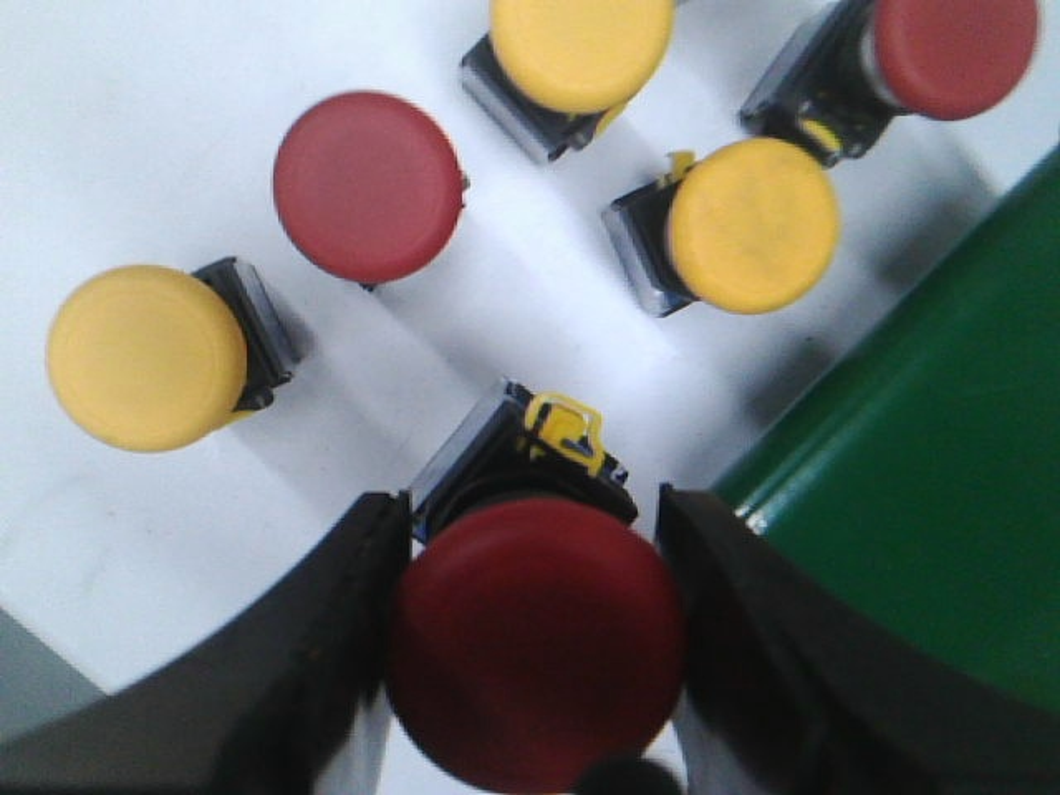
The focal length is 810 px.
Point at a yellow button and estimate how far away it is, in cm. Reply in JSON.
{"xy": [144, 343], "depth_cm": 16.5}
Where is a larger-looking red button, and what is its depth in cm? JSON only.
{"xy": [951, 57], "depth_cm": 17.9}
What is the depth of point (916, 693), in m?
0.07
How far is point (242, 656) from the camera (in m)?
0.07
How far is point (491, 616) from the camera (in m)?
0.10
